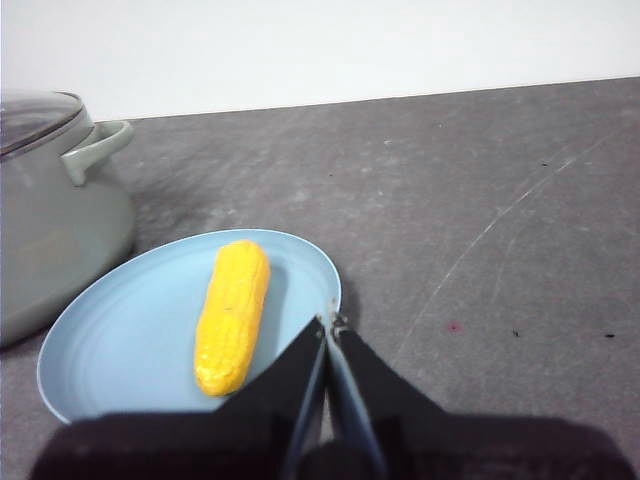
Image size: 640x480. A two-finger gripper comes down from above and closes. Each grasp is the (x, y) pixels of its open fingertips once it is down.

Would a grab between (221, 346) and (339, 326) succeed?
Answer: No

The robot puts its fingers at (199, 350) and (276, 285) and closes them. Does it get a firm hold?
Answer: No

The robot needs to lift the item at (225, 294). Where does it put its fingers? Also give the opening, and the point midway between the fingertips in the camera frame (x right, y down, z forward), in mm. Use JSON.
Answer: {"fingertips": [[187, 325], [293, 305]], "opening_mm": 73, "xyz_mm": [-60, 53, 309]}

